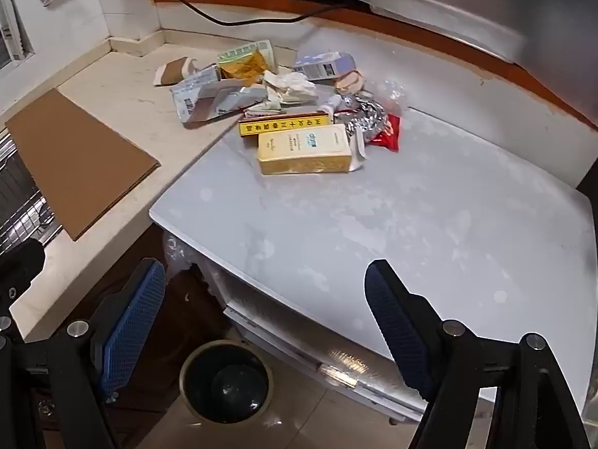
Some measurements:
The estimated length of the pale yellow box is 13.0 centimetres.
The breadth of the pale yellow box is about 6.5 centimetres.
Looking through the camera, the pale yellow box is about 43.5 centimetres away.
A string stretched from the cardboard sheet at (85, 167) to the pale yellow box at (320, 149) would measure 40.3 centimetres.
